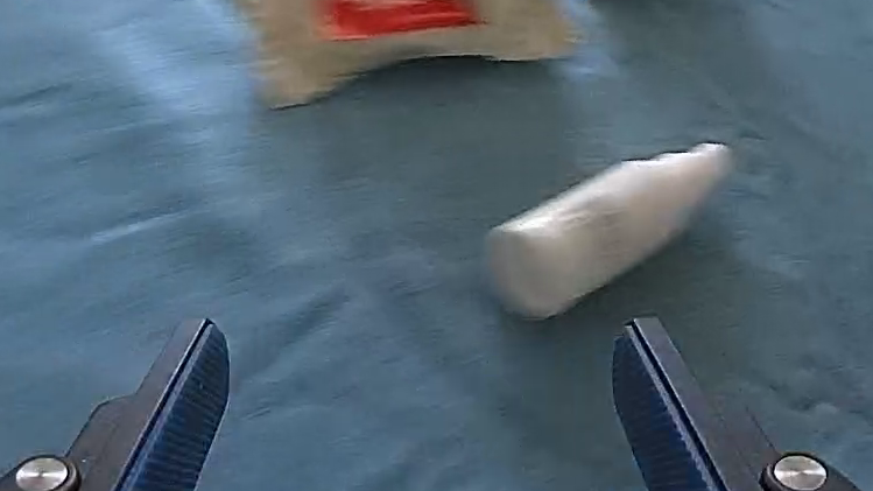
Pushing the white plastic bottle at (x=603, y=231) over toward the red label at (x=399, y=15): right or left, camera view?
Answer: left
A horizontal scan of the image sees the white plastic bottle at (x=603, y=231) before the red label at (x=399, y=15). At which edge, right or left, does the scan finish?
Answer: left
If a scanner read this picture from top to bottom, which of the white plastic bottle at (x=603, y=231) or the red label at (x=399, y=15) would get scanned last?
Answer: the white plastic bottle
